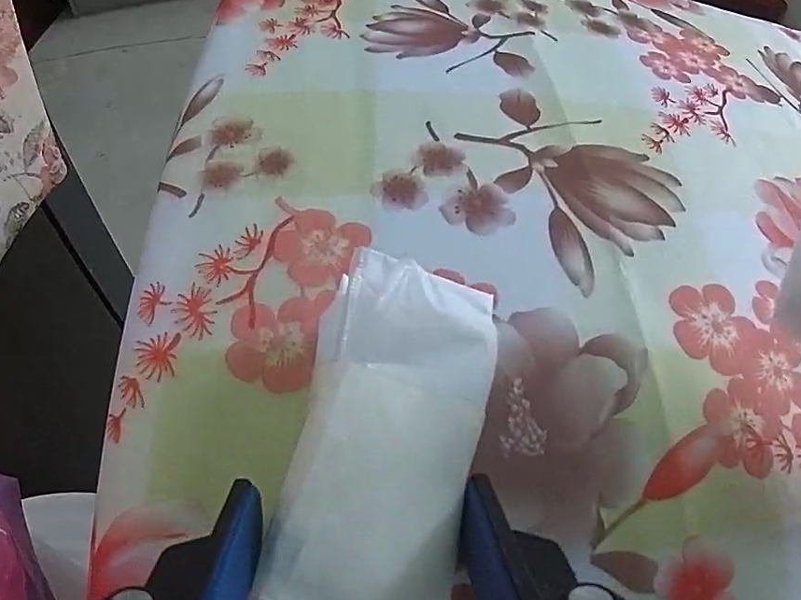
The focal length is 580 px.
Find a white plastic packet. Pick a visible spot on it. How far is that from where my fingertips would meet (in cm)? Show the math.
Where the fingertips would meet: pixel (359, 504), depth ≈ 13.1 cm
White plastic packet: pixel (391, 450), depth ≈ 11.3 cm
Ahead = object depth - fingertip depth = 11.3 - 13.1 = -1.8 cm
Right of the fingertips ≈ 0.6 cm
Down from the fingertips ≈ -1.6 cm
Distance = √(ahead² + right² + down²) = √((-1.8)² + 0.6² + (-1.6)²) = 2.5 cm
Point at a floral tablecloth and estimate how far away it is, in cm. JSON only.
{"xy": [552, 47], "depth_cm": 22.0}
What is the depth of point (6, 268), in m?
0.44
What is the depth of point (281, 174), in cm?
18.3
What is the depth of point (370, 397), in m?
0.12
